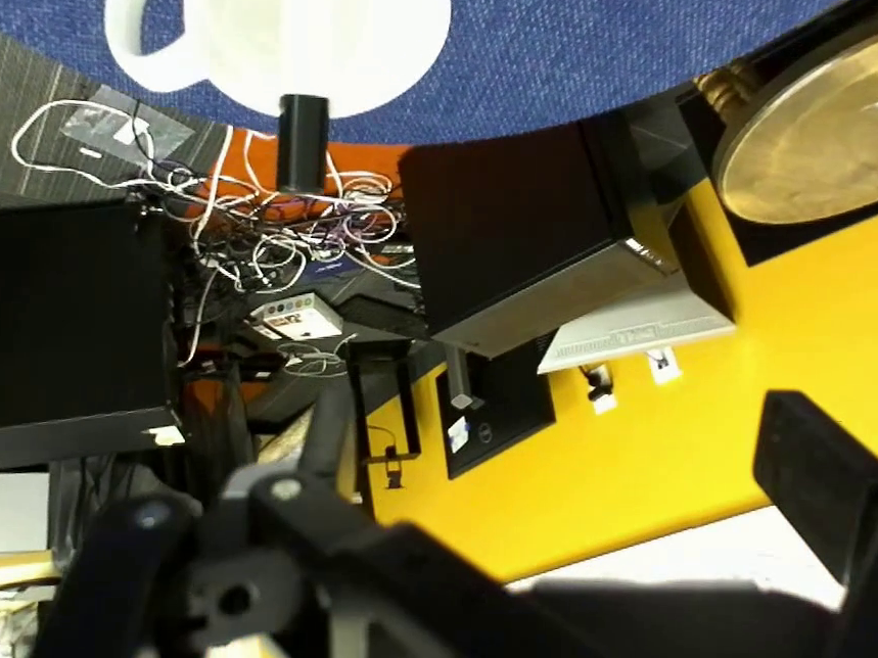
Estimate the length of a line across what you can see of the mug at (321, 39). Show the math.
Physical size ≈ 12.5 cm
Edge pixels: (106, 39), (446, 39)
Size in pixels = 446 - 106 = 340 px
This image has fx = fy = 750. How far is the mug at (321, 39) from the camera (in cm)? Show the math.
Distance from the camera = focal length * physical size / size in pixels = 750 * 12.5 / 340 = 27.6 cm
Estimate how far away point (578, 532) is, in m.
2.110
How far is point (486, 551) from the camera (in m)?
2.409
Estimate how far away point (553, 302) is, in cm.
151.6
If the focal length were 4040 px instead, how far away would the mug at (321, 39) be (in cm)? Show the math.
Distance from the camera = focal length * physical size / size in pixels = 4040 * 12.5 / 340 = 148.5 cm
